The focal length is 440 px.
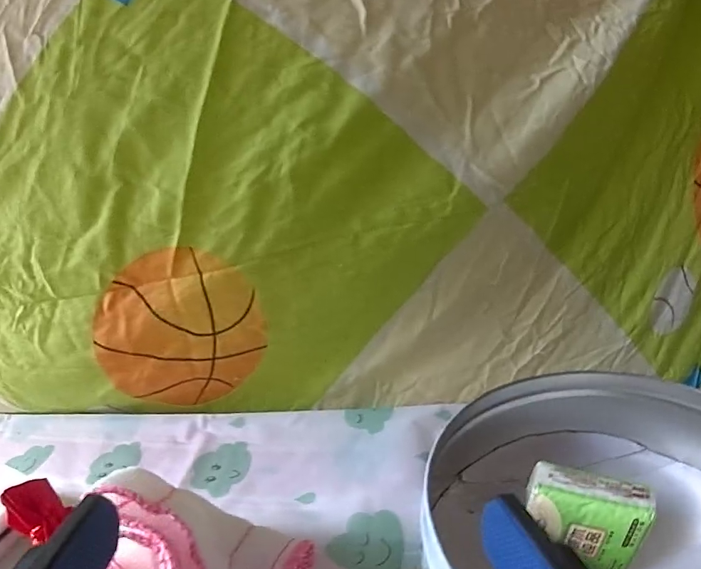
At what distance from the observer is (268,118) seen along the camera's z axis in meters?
0.283

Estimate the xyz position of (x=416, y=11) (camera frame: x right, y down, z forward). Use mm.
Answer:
(53, -203, 272)

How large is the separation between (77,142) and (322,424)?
0.301m

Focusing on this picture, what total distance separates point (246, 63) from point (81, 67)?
0.428ft

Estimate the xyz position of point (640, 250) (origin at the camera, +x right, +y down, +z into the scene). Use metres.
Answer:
(0.273, -0.047, 0.347)

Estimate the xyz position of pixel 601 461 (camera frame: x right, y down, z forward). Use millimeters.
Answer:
(193, 119, 267)

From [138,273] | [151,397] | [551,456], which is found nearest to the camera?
[551,456]

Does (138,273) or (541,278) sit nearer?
(138,273)

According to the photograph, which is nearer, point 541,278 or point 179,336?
point 179,336

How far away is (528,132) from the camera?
301 millimetres

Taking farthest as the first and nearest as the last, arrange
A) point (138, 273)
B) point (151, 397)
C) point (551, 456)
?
point (151, 397) → point (138, 273) → point (551, 456)

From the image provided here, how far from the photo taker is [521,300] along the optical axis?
0.358 metres

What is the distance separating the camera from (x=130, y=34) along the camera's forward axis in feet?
0.847

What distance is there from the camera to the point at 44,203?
28.0 centimetres

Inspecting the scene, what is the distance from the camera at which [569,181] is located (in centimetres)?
32.5

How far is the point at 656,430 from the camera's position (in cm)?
26.4

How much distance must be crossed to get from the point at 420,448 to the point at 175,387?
21.2 cm

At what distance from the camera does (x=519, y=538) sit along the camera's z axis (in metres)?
0.082

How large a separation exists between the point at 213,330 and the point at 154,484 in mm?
180

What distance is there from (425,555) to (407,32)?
0.317 m

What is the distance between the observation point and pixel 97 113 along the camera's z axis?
0.884 feet

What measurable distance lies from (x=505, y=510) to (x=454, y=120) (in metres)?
0.271

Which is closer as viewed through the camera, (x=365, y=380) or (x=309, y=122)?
(x=309, y=122)
